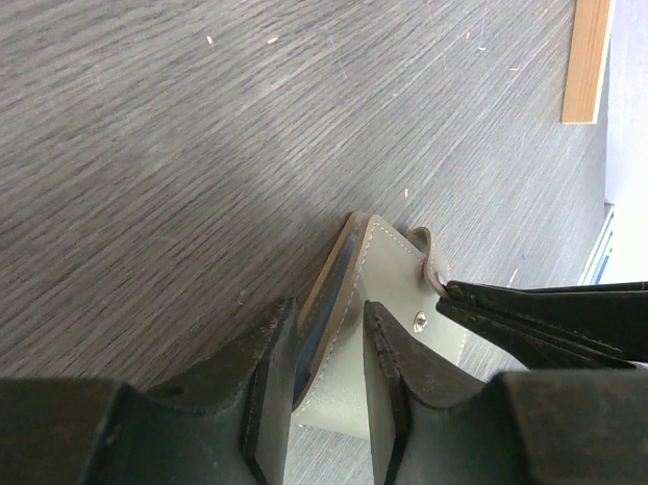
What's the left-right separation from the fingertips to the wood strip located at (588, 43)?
19.0 centimeters right

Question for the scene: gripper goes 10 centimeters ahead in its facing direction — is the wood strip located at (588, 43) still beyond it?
yep

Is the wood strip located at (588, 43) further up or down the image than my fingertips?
up

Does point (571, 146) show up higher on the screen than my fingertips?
yep

